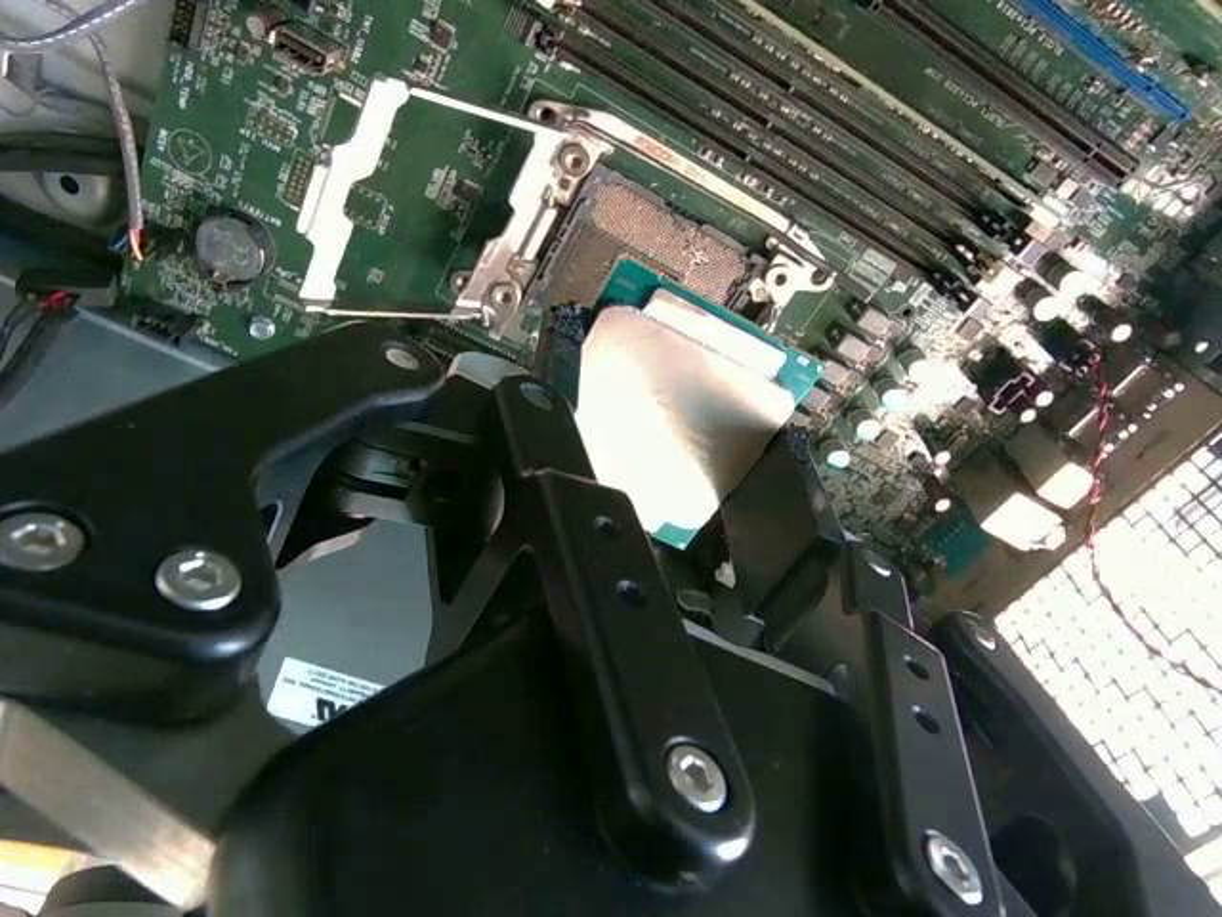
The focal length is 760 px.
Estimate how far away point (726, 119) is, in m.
0.205
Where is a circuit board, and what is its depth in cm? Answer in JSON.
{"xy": [791, 144], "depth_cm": 20.9}
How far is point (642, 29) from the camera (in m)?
0.192
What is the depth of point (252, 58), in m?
0.201
